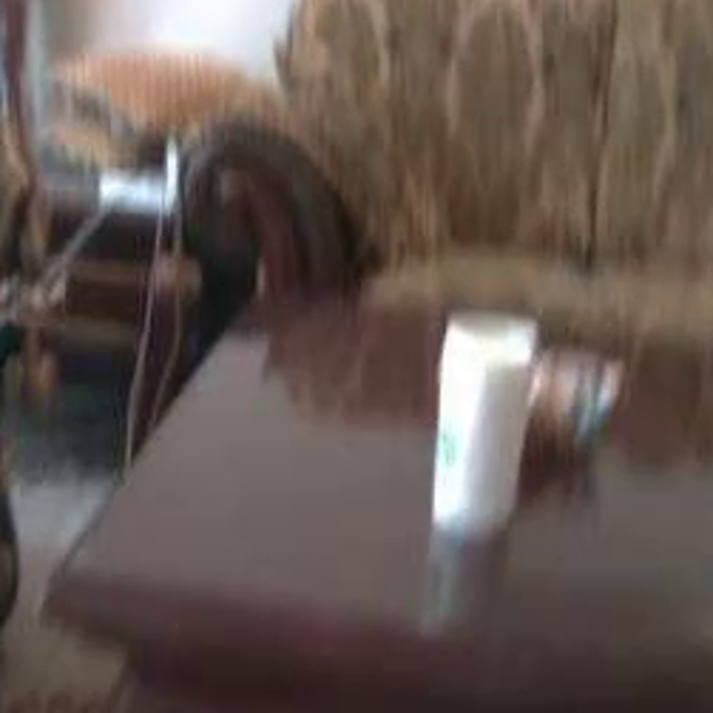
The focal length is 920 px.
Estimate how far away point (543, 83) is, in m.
2.129
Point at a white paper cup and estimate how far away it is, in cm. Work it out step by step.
Location: (484, 393)
Edge pixels: (437, 421), (525, 427)
Size in pixels = √((525 − 437)² + (427 − 421)²) = 88 px
Actual size ≈ 6.0 cm
Depth = focal length × actual size ÷ size in pixels = 920 × 6.0 ÷ 88 = 62.7 cm
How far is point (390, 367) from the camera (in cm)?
99.4
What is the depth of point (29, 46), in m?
2.628
